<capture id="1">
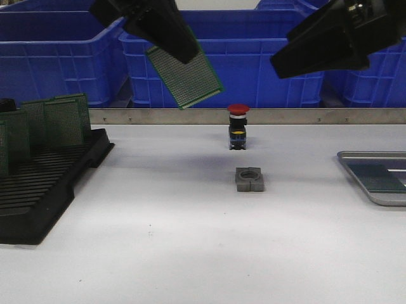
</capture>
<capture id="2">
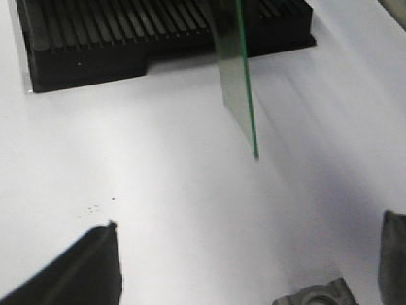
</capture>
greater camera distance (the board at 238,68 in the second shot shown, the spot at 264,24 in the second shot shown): The spot at 264,24 in the second shot shown
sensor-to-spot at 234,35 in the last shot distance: 0.176 meters
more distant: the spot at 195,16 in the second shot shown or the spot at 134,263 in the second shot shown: The spot at 195,16 in the second shot shown
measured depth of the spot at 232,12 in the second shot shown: 0.170 meters
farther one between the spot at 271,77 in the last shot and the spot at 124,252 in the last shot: The spot at 271,77 in the last shot
